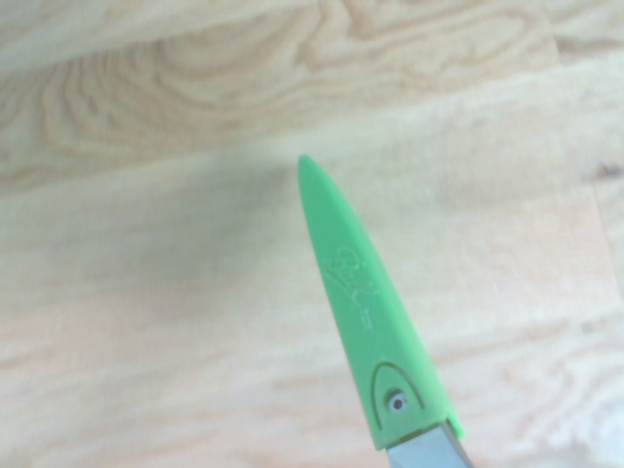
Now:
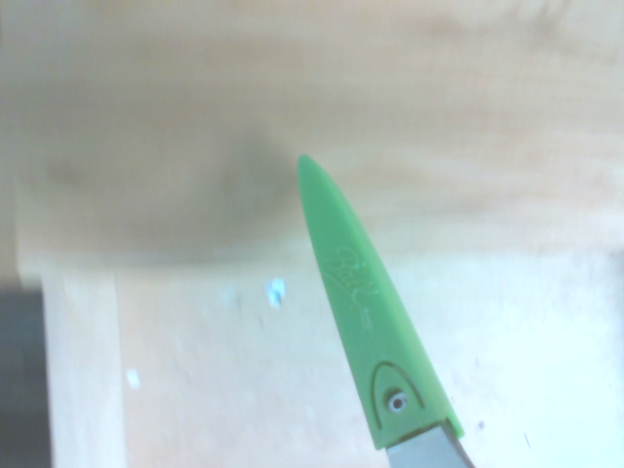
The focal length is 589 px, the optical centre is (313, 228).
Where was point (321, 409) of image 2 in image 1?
out of view
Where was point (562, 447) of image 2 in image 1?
out of view
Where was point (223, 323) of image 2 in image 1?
out of view
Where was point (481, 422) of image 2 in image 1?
out of view
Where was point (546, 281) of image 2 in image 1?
out of view
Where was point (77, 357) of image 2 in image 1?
out of view
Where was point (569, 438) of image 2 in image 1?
out of view
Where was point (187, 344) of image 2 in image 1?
out of view
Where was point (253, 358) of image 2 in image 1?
out of view
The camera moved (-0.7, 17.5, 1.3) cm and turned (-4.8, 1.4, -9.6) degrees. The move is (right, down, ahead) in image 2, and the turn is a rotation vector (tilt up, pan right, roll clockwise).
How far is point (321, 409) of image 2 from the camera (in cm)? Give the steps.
Same point in image 1: out of view, so can't triangulate
Depth by eye ≈ 43.0 cm
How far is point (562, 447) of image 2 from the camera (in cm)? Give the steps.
Same point in image 1: out of view, so can't triangulate
Depth by eye ≈ 43.5 cm
